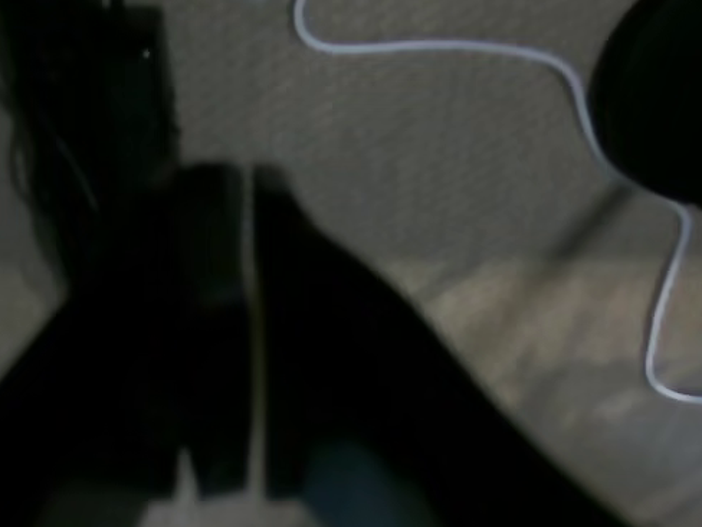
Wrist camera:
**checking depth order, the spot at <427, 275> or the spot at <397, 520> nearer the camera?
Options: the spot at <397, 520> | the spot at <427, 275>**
the spot at <397, 520>

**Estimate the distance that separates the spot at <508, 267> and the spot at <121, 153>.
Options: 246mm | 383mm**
383mm

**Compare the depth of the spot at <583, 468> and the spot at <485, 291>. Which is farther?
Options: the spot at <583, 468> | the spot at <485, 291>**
the spot at <583, 468>

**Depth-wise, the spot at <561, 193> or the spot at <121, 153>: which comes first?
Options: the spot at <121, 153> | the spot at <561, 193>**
the spot at <121, 153>

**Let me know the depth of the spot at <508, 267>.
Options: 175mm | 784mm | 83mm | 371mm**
784mm

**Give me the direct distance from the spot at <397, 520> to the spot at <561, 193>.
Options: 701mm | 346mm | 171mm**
701mm

